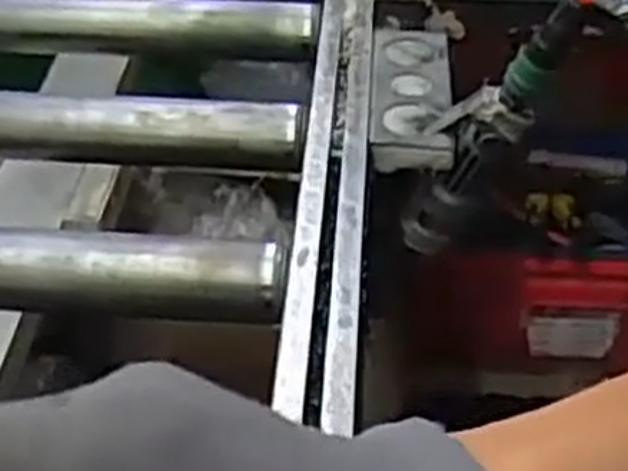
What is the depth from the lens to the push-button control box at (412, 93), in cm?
76.9
